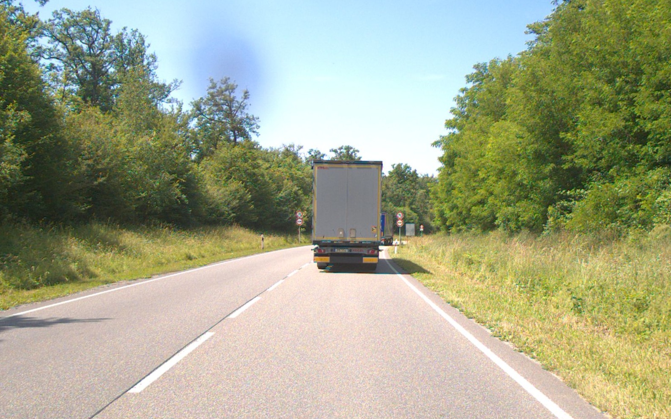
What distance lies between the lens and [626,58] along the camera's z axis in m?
24.0

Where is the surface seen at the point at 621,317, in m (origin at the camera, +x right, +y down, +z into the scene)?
(4.47, 1.60, 11.33)

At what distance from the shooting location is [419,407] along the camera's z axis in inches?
253

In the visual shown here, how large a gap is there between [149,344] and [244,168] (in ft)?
230

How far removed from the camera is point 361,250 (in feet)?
86.9

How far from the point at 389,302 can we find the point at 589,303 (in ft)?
14.6

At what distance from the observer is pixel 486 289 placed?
1967 cm

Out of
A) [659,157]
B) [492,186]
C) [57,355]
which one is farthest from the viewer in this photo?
[492,186]

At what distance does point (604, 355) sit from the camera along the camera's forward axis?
9.03 metres

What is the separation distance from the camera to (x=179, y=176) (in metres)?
54.9

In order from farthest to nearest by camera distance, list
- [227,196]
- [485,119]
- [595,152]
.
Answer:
[227,196]
[485,119]
[595,152]

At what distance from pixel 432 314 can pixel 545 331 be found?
286 cm

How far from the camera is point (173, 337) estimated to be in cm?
1045

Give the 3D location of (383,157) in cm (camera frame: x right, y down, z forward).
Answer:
(173, -176, 2648)

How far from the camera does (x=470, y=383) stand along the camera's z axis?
740cm

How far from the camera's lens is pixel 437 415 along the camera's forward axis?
6.09 m

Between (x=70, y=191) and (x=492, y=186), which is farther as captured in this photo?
(x=492, y=186)

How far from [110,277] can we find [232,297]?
339 inches

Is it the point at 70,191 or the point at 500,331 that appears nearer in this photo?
the point at 500,331

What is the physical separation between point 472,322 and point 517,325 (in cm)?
95

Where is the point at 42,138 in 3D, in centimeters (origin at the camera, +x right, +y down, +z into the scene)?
(-1230, -282, 3149)

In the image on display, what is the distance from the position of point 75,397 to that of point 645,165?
19.7 m

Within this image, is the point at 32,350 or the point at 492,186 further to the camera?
the point at 492,186
